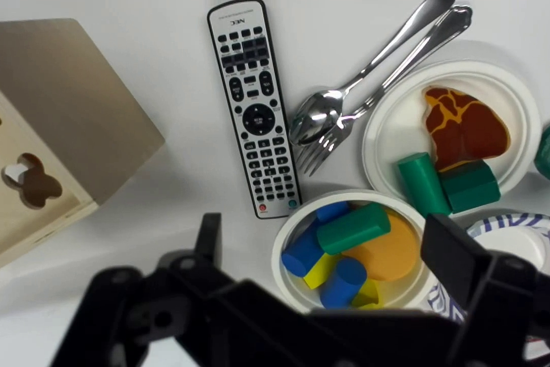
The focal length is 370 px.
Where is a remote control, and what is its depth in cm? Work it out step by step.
Pixel: (238, 19)
Endpoints: (231, 114), (283, 104)
Apparent size = sqrt((283 - 231)^2 + (114 - 104)^2) = 53 px
Real size ≈ 4.9 cm
Depth = focal length * real size / apparent size = 370 * 4.9 / 53 = 34.2 cm
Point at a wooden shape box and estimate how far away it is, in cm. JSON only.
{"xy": [40, 131], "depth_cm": 24.5}
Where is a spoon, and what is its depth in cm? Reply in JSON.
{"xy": [319, 113], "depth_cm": 34.3}
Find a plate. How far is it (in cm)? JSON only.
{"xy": [396, 136], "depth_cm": 35.5}
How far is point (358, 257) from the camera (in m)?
0.360
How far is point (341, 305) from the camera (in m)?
0.371
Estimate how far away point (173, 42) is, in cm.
34.5
